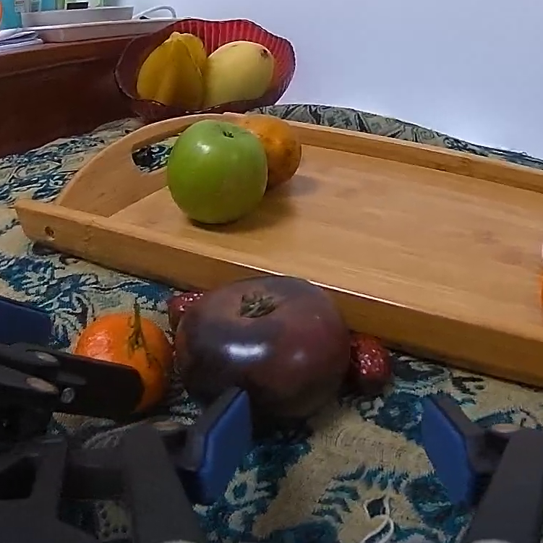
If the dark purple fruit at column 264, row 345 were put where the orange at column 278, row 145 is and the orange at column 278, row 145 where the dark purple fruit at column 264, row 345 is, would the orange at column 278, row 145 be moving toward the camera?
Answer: yes
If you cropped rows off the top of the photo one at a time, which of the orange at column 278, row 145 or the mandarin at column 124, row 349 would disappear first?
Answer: the orange
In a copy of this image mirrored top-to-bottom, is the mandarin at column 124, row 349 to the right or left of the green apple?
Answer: left
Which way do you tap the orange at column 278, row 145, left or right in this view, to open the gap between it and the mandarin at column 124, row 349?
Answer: right
